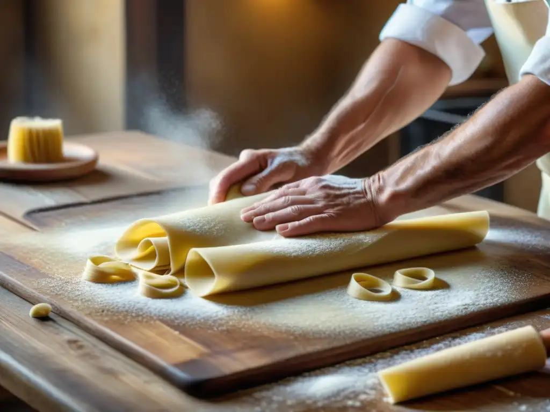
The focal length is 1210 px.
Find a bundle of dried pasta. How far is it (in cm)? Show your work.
Location: (35, 140)
Endpoints: (7, 141), (63, 140)
Apparent span = √((63 - 7)² + (141 - 140)²) = 56 px
Real span ≈ 9.0 cm
Distance from the camera = focal length · real span / apparent span = 1210 · 9.0 / 56 = 194.5 cm
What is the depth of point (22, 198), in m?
1.856
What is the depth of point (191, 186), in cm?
194.7
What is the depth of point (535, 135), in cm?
154.1
